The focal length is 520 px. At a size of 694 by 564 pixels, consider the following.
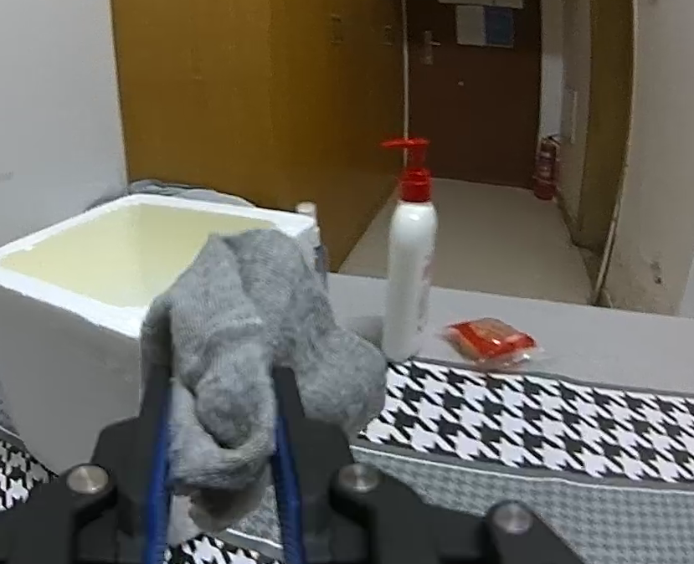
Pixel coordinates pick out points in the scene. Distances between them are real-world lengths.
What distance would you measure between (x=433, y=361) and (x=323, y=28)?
5.517 feet

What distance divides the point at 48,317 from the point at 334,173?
78.35 inches

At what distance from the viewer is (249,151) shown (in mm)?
1533

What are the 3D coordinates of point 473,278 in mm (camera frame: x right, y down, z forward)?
(606, -12, 2399)

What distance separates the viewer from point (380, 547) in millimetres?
67

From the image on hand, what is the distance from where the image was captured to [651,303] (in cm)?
148.2

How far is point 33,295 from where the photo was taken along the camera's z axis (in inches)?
9.00

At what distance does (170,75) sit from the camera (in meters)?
1.483

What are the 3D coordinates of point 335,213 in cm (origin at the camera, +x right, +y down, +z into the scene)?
(-4.9, -29.7, 224.5)

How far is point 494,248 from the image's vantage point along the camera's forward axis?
2.732m

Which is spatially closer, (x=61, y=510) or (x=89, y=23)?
(x=61, y=510)

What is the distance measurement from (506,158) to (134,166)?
2.927m

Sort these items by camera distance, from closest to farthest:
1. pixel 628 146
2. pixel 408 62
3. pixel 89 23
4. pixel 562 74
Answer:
1. pixel 89 23
2. pixel 628 146
3. pixel 562 74
4. pixel 408 62

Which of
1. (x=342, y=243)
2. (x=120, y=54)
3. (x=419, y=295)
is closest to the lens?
(x=419, y=295)

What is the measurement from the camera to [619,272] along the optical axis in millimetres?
1906

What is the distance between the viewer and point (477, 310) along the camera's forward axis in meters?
0.571

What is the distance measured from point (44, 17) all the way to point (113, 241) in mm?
1265

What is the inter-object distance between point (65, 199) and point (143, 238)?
124.6cm

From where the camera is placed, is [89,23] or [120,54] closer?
[89,23]

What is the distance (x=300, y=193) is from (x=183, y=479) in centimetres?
171.5

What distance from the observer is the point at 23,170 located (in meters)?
1.211

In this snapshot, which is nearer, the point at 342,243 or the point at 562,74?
the point at 342,243

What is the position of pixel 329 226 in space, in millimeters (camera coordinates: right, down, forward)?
(-73, -235, 2179)
